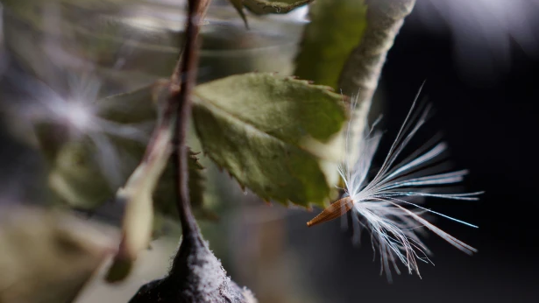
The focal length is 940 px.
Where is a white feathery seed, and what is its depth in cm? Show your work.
Location: (397, 196)
Endpoints: (390, 278), (420, 91)
Span in pixels = sqrt((420 - 390)^2 + (278 - 91)^2) = 189 px
True span ≈ 2.4 cm
Distance = focal length * true span / span in pixels = 940 * 2.4 / 189 = 11.9 cm
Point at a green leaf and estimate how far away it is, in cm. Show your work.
Location: (273, 135)
Endpoints: (195, 93), (335, 166)
Span in pixels = sqrt((335 - 195)^2 + (166 - 93)^2) = 158 px
True span ≈ 1.8 cm
Distance = focal length * true span / span in pixels = 940 * 1.8 / 158 = 10.7 cm
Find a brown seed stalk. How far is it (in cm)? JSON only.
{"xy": [333, 211], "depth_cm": 9.9}
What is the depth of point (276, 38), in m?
0.13
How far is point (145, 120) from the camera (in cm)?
12.1
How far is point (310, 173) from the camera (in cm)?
10.7
